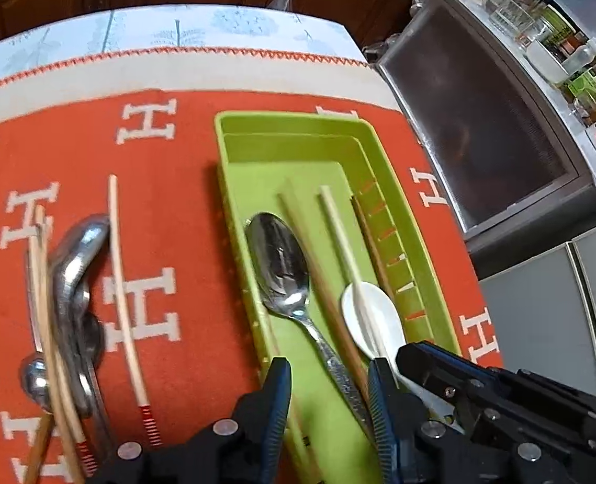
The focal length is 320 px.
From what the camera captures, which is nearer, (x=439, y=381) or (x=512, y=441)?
(x=512, y=441)

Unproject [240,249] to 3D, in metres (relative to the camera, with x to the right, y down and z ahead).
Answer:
(-0.028, 0.003, 0.155)

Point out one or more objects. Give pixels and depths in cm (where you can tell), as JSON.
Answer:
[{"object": "steel spoon", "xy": [279, 263], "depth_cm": 18.1}, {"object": "glass-fronted cabinet", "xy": [484, 142]}, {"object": "white spoon", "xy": [379, 314], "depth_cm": 20.4}, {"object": "green utensil tray", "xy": [234, 153]}]

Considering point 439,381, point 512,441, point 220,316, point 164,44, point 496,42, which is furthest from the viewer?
point 496,42

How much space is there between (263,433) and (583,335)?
59.8 cm

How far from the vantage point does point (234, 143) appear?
211 mm

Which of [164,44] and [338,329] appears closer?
[338,329]

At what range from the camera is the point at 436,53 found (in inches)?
24.64

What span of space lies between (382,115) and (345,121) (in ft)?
0.390

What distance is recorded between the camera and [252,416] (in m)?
0.081

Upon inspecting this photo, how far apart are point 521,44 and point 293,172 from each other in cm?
70.2

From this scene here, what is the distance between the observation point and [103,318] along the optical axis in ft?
0.521

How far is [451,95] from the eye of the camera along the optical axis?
61.2 centimetres

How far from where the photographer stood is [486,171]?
1.844 ft

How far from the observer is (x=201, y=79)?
25.9 centimetres

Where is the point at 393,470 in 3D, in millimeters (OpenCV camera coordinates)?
(22, 54, 60)

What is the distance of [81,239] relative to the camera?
0.154 m

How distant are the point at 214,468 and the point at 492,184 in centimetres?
66.2
